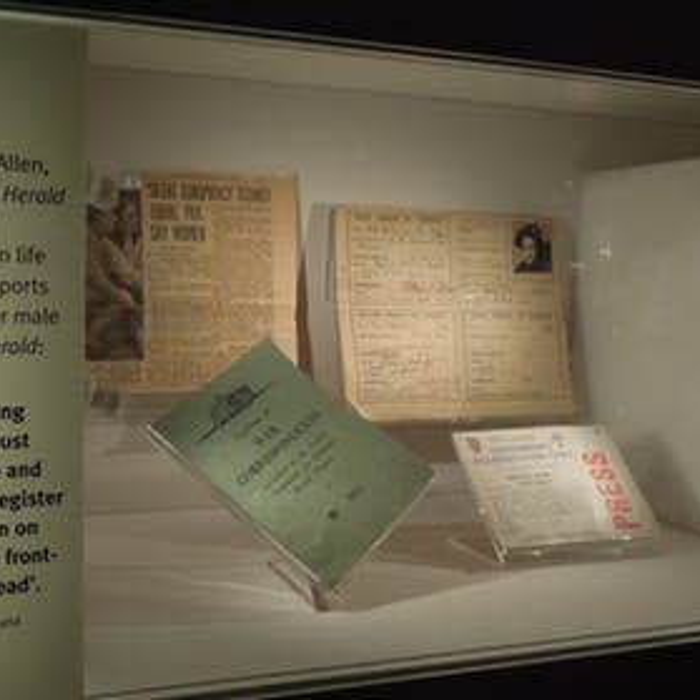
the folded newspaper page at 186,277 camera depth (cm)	105.2
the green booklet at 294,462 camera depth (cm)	93.2
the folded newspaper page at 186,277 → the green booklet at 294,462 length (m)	0.204
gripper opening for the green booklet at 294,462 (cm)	11.1
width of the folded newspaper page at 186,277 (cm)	21.4
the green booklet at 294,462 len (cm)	17.6
